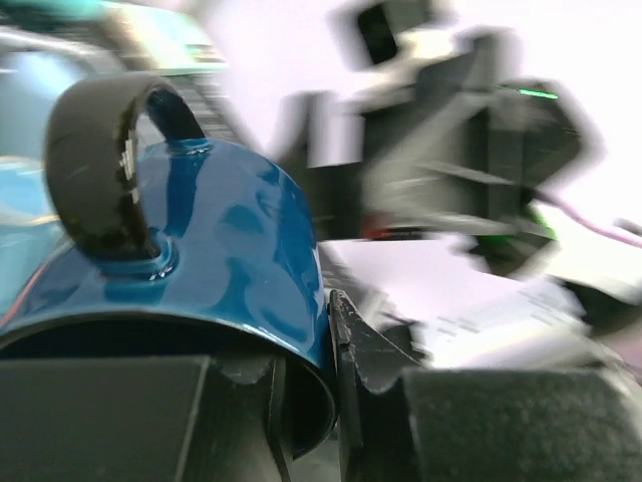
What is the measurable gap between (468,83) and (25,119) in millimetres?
351

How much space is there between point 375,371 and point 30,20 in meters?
0.68

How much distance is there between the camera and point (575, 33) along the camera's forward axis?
63.5 cm

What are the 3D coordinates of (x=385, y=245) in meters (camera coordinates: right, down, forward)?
(0.138, 0.002, 0.855)

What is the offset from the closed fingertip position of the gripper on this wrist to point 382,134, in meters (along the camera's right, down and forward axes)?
(0.040, -0.089, 0.098)

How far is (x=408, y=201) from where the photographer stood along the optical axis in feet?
0.50

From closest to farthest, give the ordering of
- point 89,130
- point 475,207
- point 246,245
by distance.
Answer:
point 89,130
point 246,245
point 475,207

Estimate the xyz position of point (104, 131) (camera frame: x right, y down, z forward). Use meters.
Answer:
(-0.038, -0.020, 0.068)

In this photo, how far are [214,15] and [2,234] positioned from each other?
2.562 ft

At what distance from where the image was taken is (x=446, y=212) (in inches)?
6.58

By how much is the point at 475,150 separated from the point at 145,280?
0.16m

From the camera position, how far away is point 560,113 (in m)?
0.25

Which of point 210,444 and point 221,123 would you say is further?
point 221,123

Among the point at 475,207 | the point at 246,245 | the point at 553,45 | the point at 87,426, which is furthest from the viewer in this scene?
the point at 553,45

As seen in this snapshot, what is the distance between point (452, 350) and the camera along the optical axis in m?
0.49

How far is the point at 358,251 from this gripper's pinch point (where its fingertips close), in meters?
0.74

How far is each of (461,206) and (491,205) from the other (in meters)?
0.02

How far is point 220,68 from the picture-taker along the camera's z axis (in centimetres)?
81.4

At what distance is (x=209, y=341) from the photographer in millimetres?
95

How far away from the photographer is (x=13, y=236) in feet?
0.80

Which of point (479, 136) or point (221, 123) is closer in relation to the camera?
point (479, 136)

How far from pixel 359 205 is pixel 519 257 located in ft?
0.50

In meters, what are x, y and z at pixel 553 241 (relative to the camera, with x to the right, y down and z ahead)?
(0.188, -0.003, 0.317)

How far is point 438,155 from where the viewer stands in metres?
0.17

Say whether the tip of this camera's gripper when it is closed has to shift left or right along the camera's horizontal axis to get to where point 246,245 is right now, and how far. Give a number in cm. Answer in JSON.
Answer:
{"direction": "left", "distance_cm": 1.7}

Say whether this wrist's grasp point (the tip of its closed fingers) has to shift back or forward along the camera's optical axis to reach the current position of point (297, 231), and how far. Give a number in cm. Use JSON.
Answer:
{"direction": "back", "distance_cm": 2.6}

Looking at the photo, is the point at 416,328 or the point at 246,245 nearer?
the point at 246,245
